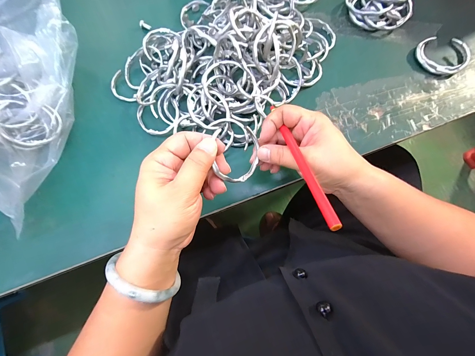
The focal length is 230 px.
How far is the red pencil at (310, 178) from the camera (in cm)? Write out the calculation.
Edge pixels: (280, 126), (337, 230)
Actual size across the line of sight ≈ 11.3 cm
Size in the image = √((337 − 280)² + (230 − 126)²) = 119 px
Depth = focal length × actual size ÷ size in the image = 230 × 11.3 ÷ 119 = 21.8 cm
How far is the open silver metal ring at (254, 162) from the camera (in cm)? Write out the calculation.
Edge pixels: (246, 127), (246, 180)
Actual size across the line of sight ≈ 5.3 cm
Size in the image = 180 − 127 = 53 px
Depth = focal length × actual size ÷ size in the image = 230 × 5.3 ÷ 53 = 23.0 cm
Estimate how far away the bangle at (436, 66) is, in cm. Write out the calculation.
Edge pixels: (414, 56), (470, 56)
Actual size across the line of sight ≈ 8.1 cm
Size in the image = 470 − 414 = 56 px
Depth = focal length × actual size ÷ size in the image = 230 × 8.1 ÷ 56 = 33.3 cm
